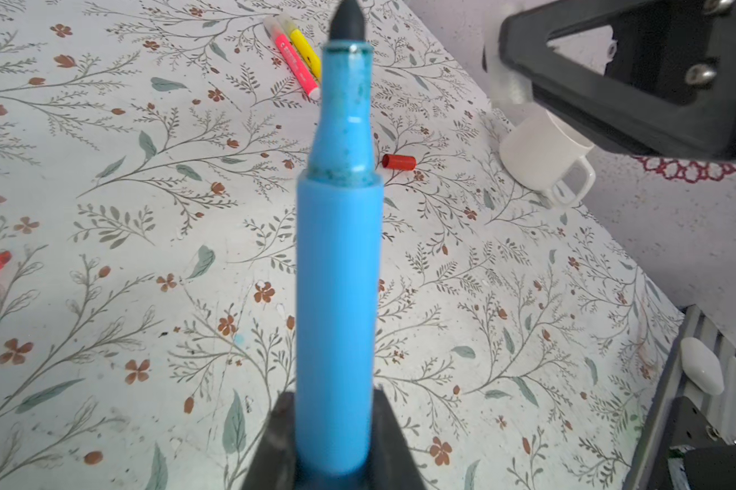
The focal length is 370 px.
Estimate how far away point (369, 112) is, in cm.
6.2
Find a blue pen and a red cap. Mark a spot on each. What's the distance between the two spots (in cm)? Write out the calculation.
Blue pen: pixel (341, 188), depth: about 6.0 cm
Red cap: pixel (405, 163), depth: about 43.2 cm
Gap in the image plane: about 8.7 cm
Depth gap = 43.2 - 6.0 = 37.2 cm
Distance = sqrt(gap in the image plane^2 + depth gap^2) = sqrt(8.7^2 + 37.2^2) = 38.2 cm
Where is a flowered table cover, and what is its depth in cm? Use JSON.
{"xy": [75, 116], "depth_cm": 30.0}
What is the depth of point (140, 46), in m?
0.37
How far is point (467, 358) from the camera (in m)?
0.33
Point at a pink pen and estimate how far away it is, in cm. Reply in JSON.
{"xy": [271, 24], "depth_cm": 48.3}
